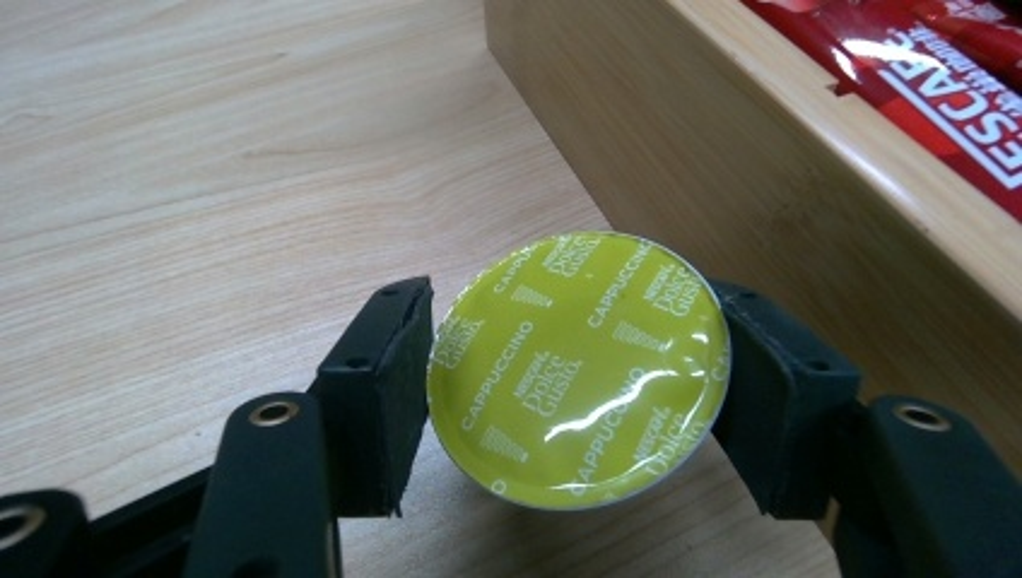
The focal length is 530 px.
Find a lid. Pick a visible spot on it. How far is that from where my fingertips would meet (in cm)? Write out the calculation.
Where the fingertips would meet: pixel (555, 324), depth ≈ 11.4 cm
Lid: pixel (579, 362), depth ≈ 7.8 cm
Forward = object depth - fingertip depth = 7.8 - 11.4 = -3.6 cm
Right of the fingertips ≈ 0.1 cm
Down from the fingertips ≈ 0.3 cm
Straight-line distance = √(forward² + right² + down²) = √((-3.6)² + 0.1² + 0.3²) = 3.6 cm
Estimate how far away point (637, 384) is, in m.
0.074
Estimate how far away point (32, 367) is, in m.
0.146
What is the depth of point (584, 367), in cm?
7.7
